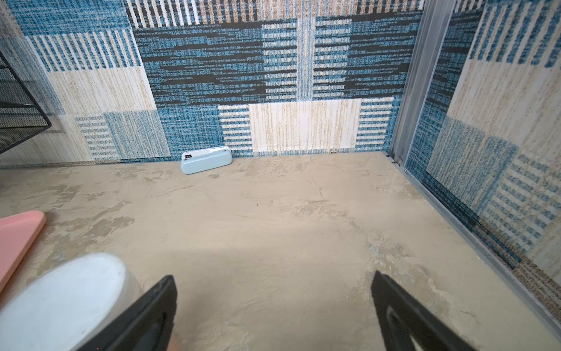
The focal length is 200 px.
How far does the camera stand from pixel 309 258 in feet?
0.836

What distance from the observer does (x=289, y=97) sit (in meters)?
0.453

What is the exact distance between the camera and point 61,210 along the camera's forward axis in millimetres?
340

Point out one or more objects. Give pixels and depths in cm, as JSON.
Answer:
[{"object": "pale blue stapler", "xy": [205, 160], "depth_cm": 42.5}, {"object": "white-lidded jar", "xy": [62, 304], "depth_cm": 9.9}]

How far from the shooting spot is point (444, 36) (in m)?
0.363

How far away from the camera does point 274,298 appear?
0.216 metres

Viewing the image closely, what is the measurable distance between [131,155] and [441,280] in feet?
2.127

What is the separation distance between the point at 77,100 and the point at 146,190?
0.282 metres

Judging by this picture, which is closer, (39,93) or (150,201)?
(150,201)

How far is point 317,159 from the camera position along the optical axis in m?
0.458

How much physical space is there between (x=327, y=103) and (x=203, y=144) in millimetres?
314

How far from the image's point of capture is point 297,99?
0.455 metres

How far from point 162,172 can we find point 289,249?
33.5 cm

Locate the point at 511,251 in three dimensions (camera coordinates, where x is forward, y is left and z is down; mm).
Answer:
(279, -310, 95)

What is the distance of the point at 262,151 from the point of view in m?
0.517

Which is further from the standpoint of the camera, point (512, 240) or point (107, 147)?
point (107, 147)

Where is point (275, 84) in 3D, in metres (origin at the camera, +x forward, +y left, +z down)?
(0.441, 0.012, -0.185)

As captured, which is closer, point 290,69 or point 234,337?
point 234,337
